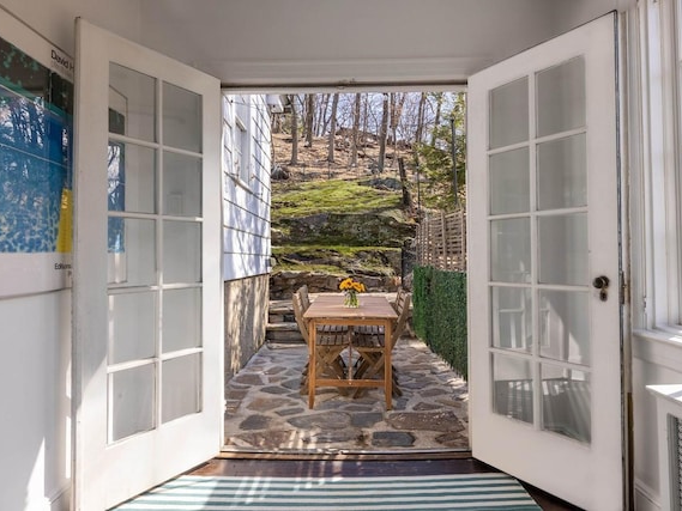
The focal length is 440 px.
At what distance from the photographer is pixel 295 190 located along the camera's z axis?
14431 millimetres

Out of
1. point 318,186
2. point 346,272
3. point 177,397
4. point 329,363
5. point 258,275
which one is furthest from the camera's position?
point 318,186

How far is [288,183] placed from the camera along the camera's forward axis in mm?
15016

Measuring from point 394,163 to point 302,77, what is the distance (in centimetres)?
1435

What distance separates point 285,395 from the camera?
418 centimetres

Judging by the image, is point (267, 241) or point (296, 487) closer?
point (296, 487)

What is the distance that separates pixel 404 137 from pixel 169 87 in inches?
600

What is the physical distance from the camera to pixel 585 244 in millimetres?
2281

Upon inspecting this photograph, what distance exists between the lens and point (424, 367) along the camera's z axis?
17.0ft

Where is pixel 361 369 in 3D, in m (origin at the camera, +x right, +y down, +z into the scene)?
(0.20, 1.10, 4.29)

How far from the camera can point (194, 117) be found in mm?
2676

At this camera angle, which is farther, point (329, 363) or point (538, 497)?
point (329, 363)

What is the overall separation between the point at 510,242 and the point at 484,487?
138cm

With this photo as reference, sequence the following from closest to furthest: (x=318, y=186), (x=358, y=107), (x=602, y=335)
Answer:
(x=602, y=335) → (x=318, y=186) → (x=358, y=107)

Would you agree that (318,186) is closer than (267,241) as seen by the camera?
No

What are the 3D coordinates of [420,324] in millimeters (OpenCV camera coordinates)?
(1230, 1082, 6880)

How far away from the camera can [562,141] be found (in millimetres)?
2364

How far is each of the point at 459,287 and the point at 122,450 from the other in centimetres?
338

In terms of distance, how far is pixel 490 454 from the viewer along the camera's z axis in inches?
104

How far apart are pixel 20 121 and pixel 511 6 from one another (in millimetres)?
2811

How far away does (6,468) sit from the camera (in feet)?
6.00

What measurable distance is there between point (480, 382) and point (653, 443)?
872mm

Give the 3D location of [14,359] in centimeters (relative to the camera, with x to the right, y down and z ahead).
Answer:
(-138, 44, 187)
